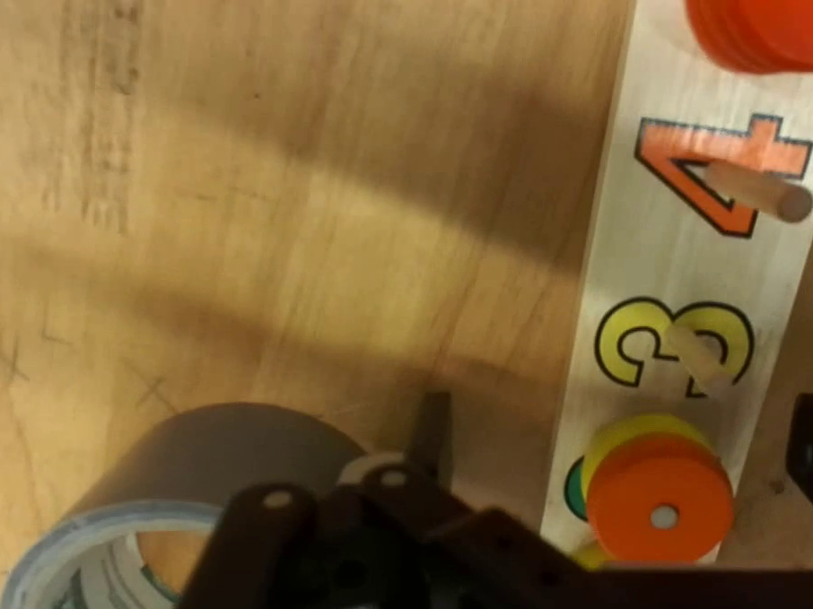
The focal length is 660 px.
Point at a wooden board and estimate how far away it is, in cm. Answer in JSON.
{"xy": [685, 260], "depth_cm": 16.6}
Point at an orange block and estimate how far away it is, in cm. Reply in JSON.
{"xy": [660, 499], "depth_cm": 16.4}
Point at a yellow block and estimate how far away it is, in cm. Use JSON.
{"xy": [642, 426], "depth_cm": 17.3}
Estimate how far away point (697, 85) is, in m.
0.156
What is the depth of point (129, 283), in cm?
17.7
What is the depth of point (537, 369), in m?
0.186
